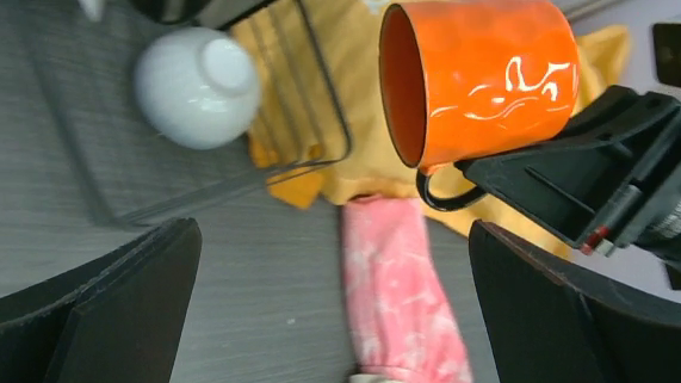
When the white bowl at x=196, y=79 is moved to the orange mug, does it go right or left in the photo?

right

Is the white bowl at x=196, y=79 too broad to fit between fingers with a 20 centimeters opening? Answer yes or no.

no

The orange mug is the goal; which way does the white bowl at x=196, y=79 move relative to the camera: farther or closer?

closer

